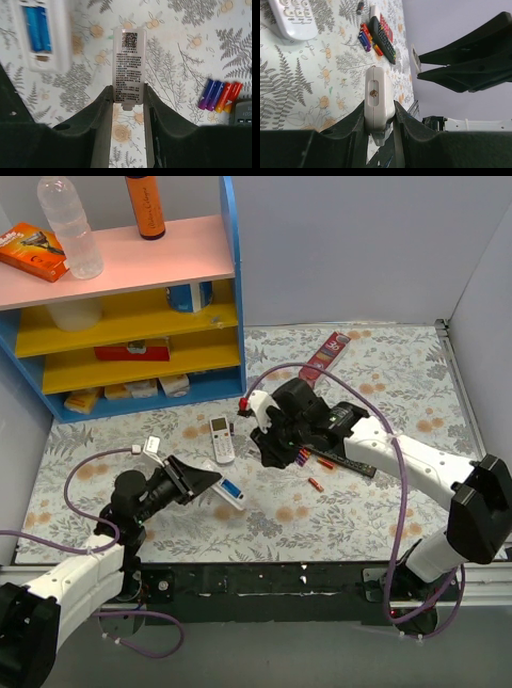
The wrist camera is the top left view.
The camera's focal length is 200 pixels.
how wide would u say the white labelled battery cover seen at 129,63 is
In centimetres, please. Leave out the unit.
2.3

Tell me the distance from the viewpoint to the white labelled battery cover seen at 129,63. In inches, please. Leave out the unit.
5.6

